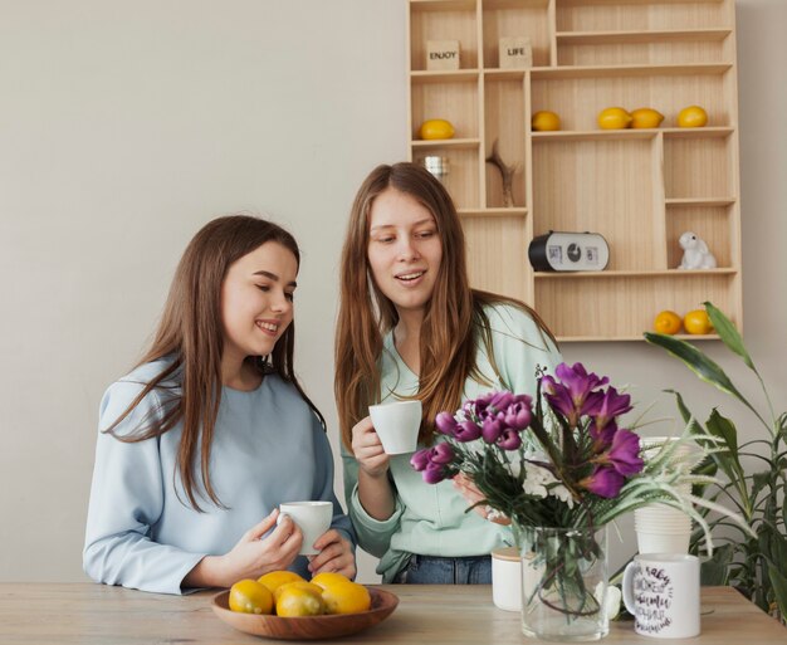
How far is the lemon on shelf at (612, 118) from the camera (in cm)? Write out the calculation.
Edge pixels: (596, 119), (631, 119)
True span: about 11.9 cm
Span in the image = 631 - 596 = 35 px
Focal length: about 960 px
Distance = focal length * true span / span in the image = 960 * 11.9 / 35 = 326.4 cm
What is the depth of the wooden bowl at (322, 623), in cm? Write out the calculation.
Edge pixels: (214, 613), (398, 606)
True span: about 22.1 cm
Span in the image = sqrt((398 - 214)^2 + (613 - 606)^2) = 184 px
Distance = focal length * true span / span in the image = 960 * 22.1 / 184 = 115.3 cm
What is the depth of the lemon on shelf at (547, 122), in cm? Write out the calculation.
Edge pixels: (531, 121), (561, 121)
True span: about 10.3 cm
Span in the image = 561 - 531 = 30 px
Distance = focal length * true span / span in the image = 960 * 10.3 / 30 = 329.6 cm
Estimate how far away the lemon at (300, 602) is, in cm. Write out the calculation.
Edge pixels: (274, 601), (324, 601)
True span: about 6.0 cm
Span in the image = 324 - 274 = 50 px
Distance = focal length * true span / span in the image = 960 * 6.0 / 50 = 115.2 cm
